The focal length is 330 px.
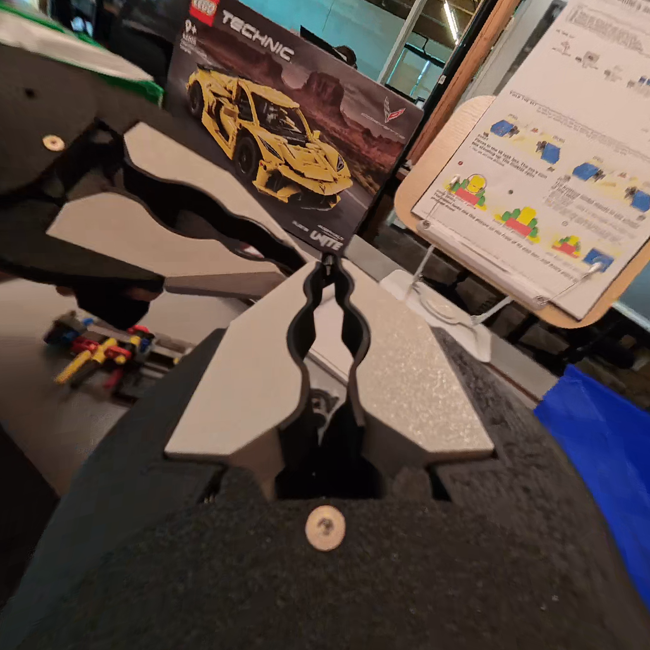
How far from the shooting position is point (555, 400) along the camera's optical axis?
401mm

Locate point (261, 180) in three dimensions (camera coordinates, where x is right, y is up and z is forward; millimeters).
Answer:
(-106, 248, 544)

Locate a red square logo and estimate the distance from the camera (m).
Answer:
(204,4), 0.448 m

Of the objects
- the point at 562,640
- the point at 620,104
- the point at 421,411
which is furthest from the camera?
the point at 620,104

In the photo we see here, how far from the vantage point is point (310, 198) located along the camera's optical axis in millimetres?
540

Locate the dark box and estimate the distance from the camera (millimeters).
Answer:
(291, 125), 494 millimeters

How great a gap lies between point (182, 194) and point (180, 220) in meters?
0.022

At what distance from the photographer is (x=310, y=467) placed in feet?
0.782

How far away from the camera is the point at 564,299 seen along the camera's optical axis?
0.456m

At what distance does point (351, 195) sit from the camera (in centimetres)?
52.4

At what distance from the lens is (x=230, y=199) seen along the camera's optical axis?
0.479 feet

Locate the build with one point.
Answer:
[106,350]

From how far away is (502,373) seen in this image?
0.556m

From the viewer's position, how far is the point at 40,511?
6.14 inches

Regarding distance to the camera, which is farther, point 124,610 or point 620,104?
point 620,104

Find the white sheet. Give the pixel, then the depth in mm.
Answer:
(605, 142), 443 mm

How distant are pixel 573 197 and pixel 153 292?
1.829ft

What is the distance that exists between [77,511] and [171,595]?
25mm

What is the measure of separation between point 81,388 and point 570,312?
1.809ft

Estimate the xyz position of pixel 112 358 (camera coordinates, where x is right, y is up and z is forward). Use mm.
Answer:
(-142, -21, 228)

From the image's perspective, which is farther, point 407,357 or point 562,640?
point 407,357

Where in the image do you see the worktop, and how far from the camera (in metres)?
(20, 408), 0.198 metres
